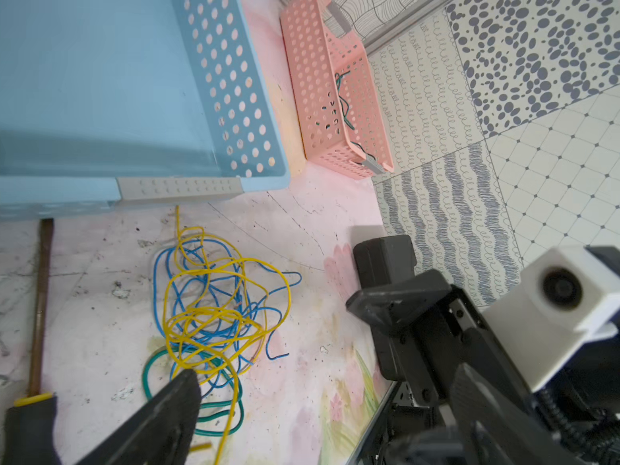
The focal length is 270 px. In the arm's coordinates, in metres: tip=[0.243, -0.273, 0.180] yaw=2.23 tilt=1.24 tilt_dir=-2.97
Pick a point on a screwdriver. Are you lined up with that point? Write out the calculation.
Screwdriver: at (30, 458)
Going straight down, the gripper lands at: (126, 390)
Offset right in the image ≈ -0.039 m
Offset up in the image ≈ -0.028 m
Image right, in the arm's axes = (cos(yaw), sin(yaw)) = (cos(2.23), sin(2.23)) = (-0.612, 0.790)
Image up, in the arm's axes = (-sin(yaw), cos(yaw)) = (-0.790, -0.612)
Move = offset right · image right + offset up · image up = -0.039 · (-0.612, 0.790) + (-0.028) · (-0.790, -0.612) = (0.046, -0.014) m
New position = tip + move = (0.243, -0.273) + (0.046, -0.014) = (0.289, -0.287) m
Distance to move = √(0.046² + (-0.014)²) = 0.048 m
Lined up (within 0.02 m)? 0.048 ≥ 0.02, so no
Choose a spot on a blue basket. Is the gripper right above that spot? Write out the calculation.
Blue basket: at (91, 106)
Going straight down, the gripper lands at: (126, 390)
Offset right in the image ≈ -0.086 m
Offset up in the image ≈ 0.173 m
Image right, in the arm's axes = (cos(yaw), sin(yaw)) = (cos(2.23), sin(2.23)) = (-0.612, 0.790)
Image up, in the arm's axes = (-sin(yaw), cos(yaw)) = (-0.790, -0.612)
Move = offset right · image right + offset up · image up = -0.086 · (-0.612, 0.790) + 0.173 · (-0.790, -0.612) = (-0.084, -0.174) m
New position = tip + move = (0.243, -0.273) + (-0.084, -0.174) = (0.159, -0.447) m
Distance to move = √((-0.084)² + (-0.174)²) = 0.193 m
Lined up (within 0.02 m)? 0.193 ≥ 0.02, so no
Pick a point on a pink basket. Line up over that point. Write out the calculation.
Pink basket: at (322, 55)
Going straight down, the gripper lands at: (126, 390)
Offset right in the image ≈ 0.100 m
Offset up in the image ≈ 0.431 m
Image right, in the arm's axes = (cos(yaw), sin(yaw)) = (cos(2.23), sin(2.23)) = (-0.612, 0.790)
Image up, in the arm's axes = (-sin(yaw), cos(yaw)) = (-0.790, -0.612)
Move = offset right · image right + offset up · image up = 0.100 · (-0.612, 0.790) + 0.431 · (-0.790, -0.612) = (-0.402, -0.185) m
New position = tip + move = (0.243, -0.273) + (-0.402, -0.185) = (-0.159, -0.458) m
Distance to move = √((-0.402)² + (-0.185)²) = 0.443 m
Lined up already (within 0.02 m)? 0.443 ≥ 0.02, so no
